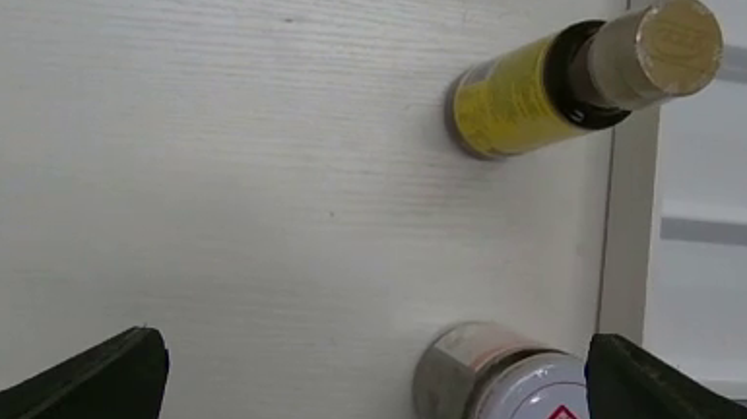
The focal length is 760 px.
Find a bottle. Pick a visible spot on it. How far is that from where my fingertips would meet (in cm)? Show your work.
Where the fingertips would meet: at (371, 349), depth ≈ 14.9 cm
Bottle: at (575, 82), depth ≈ 24.2 cm
Forward = object depth − fingertip depth = 24.2 − 14.9 = 9.3 cm
Right of the fingertips ≈ 6.1 cm
Down from the fingertips ≈ -7.4 cm
Distance = √(forward² + right² + down²) = √(9.3² + 6.1² + (-7.4)²) = 13.4 cm
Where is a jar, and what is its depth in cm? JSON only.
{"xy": [497, 396], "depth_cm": 26.3}
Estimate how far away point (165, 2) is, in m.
0.32
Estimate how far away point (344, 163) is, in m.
0.34
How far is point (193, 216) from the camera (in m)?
0.33
